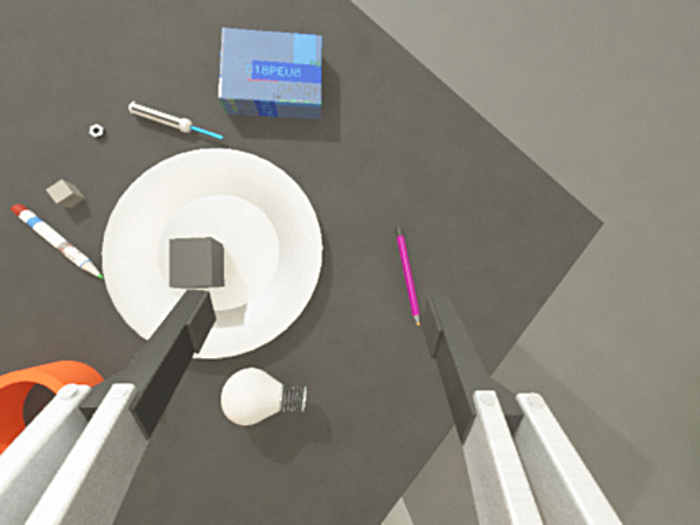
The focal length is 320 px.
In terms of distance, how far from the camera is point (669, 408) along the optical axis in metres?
1.059

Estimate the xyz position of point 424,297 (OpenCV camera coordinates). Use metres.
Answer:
(0.091, 0.043, 0.391)

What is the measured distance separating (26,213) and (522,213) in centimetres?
58.0

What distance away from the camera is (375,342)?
1.241ft

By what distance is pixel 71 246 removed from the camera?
351 mm

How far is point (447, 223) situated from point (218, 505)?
0.411 meters

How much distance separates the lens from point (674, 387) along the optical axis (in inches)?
42.09

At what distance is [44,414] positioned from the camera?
0.091m

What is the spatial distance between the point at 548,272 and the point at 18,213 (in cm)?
62.1

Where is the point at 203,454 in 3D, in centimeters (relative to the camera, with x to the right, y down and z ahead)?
(-15.9, 20.8, 34.6)

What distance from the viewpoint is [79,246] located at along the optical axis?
0.360 meters

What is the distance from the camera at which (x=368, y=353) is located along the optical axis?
376 mm

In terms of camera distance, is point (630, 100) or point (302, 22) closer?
point (302, 22)

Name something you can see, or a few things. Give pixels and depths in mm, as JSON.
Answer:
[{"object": "pen", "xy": [408, 274], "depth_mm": 383}, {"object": "bulb", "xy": [257, 397], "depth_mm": 311}, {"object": "block", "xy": [196, 263], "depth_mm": 323}, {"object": "screwdriver", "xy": [166, 119], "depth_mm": 371}, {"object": "plate", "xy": [246, 229], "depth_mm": 376}, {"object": "box", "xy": [271, 74], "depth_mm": 371}]

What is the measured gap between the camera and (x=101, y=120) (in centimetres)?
37.9

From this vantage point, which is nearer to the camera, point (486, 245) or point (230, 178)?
point (230, 178)

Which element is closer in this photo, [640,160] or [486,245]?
[486,245]

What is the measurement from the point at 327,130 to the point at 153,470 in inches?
17.01
